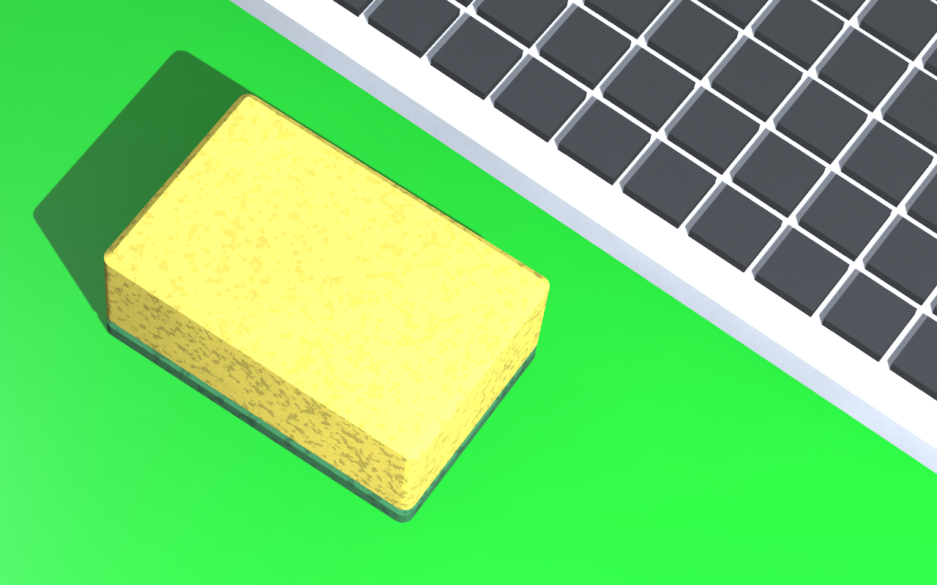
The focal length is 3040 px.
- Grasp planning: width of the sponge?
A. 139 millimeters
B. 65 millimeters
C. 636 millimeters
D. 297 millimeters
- B. 65 millimeters
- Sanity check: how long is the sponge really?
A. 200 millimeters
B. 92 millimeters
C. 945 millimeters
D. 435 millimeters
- B. 92 millimeters
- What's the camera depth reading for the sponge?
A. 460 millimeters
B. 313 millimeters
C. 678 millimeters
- C. 678 millimeters
